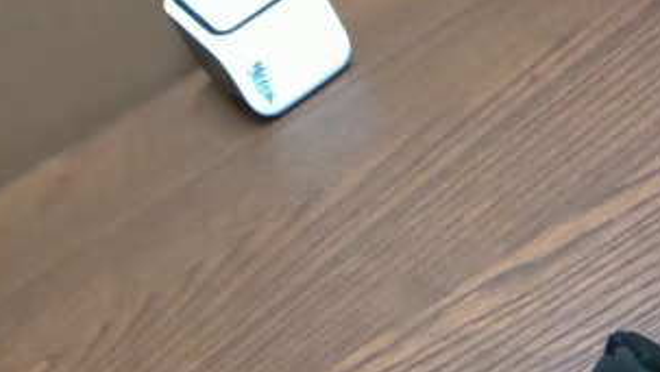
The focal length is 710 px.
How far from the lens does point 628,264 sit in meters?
0.304

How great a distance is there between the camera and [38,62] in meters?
0.579

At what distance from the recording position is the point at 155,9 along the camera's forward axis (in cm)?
59.4

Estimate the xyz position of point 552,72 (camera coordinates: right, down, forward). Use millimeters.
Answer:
(127, -66, 418)

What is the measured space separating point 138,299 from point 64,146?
0.270 metres

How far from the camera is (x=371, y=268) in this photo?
1.172 ft

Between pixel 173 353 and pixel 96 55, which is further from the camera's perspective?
pixel 96 55

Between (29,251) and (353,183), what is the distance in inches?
9.86

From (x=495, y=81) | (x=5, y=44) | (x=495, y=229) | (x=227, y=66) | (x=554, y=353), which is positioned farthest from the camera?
(x=5, y=44)

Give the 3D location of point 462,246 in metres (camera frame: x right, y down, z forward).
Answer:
(0.061, 0.028, 0.346)

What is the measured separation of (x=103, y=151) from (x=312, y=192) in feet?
0.780

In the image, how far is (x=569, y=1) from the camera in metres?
0.467

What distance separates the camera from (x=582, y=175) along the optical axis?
1.149 ft

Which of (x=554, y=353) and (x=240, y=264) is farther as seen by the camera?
(x=240, y=264)

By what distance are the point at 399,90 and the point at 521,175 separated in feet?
0.419

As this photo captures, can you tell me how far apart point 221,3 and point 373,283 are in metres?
0.257

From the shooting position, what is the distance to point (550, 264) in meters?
0.319

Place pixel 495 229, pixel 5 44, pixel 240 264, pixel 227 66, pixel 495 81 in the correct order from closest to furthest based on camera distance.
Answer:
pixel 495 229
pixel 240 264
pixel 495 81
pixel 227 66
pixel 5 44

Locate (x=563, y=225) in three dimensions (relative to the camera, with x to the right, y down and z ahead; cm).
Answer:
(10.3, 1.7, 33.2)

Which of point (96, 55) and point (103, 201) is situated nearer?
point (103, 201)

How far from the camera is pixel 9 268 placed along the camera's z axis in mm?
492

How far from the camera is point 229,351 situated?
0.352 meters

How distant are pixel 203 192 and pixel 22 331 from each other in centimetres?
14.1
